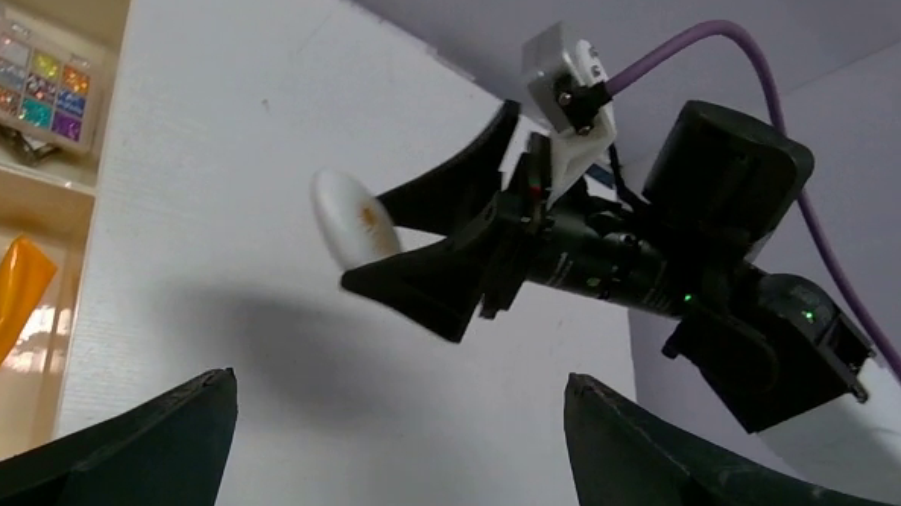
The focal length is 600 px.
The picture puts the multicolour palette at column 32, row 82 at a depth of 15.5 inches.
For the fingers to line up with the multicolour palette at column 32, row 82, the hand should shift 10.0 inches to the left.
